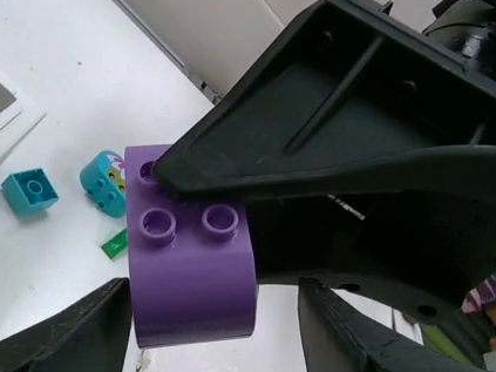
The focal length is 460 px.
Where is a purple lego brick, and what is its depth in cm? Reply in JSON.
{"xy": [194, 282], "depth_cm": 11.4}
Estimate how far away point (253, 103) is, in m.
0.131
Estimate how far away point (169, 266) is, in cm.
11.3
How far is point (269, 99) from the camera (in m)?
0.132
